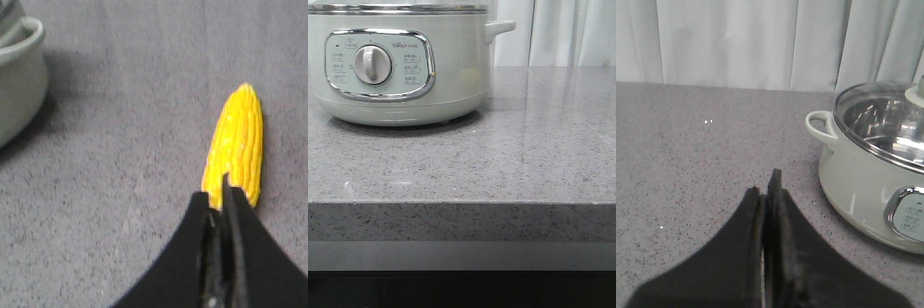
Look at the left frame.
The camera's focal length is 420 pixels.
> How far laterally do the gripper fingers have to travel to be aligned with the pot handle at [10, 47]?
left: 18.4 cm
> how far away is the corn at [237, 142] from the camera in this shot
approx. 38.8 cm
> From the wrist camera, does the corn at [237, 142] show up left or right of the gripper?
right
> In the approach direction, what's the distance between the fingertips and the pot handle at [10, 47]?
approx. 27.7 cm
